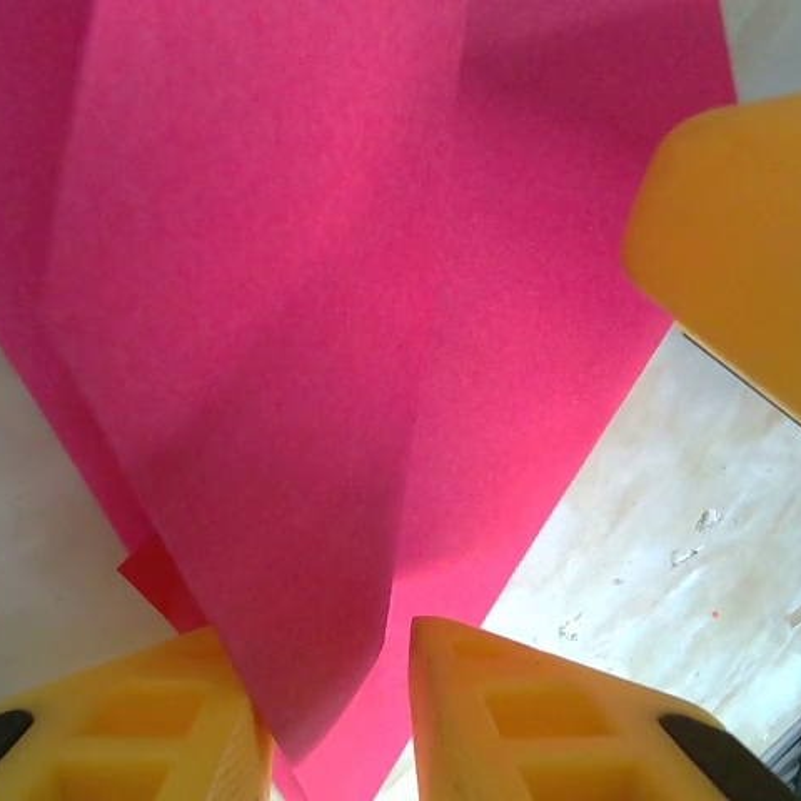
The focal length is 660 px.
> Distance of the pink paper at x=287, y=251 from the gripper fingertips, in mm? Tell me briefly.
Something like 56 mm.
